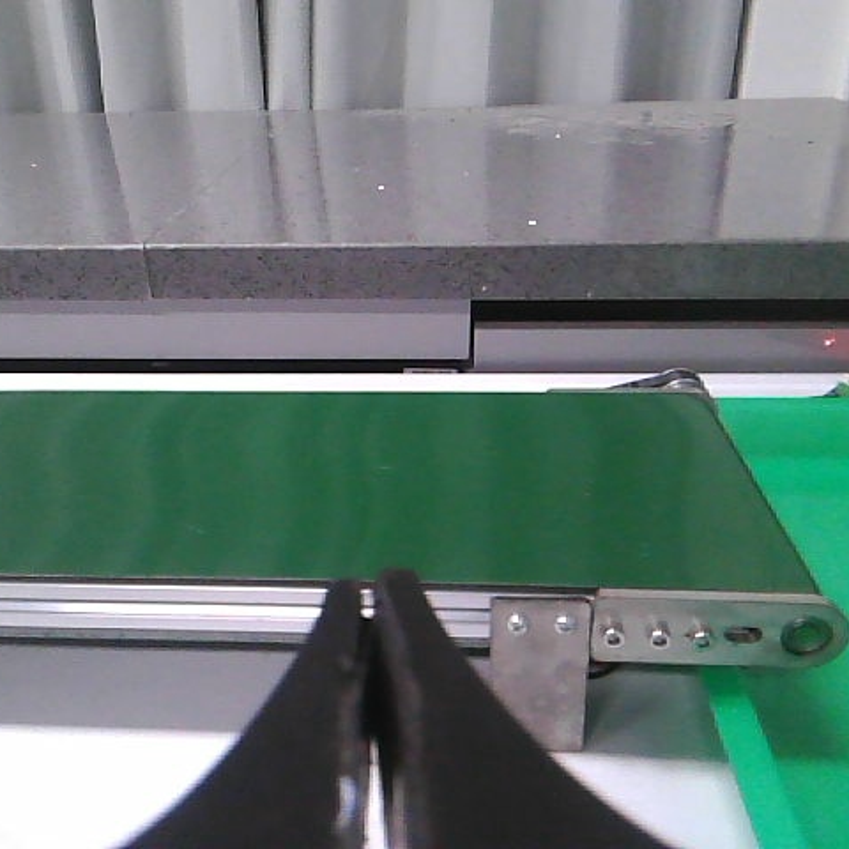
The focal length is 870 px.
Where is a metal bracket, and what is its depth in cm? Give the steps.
Location: (540, 635)
Opposite edges: (492, 673), (586, 673)
Apparent span = 586 - 492 = 94 px
True span ≈ 3.2 cm
Distance from the camera = focal length × true span / apparent span = 870 × 3.2 / 94 = 29.6 cm
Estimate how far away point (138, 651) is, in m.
0.376
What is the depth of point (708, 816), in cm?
29.5
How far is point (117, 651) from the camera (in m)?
0.377
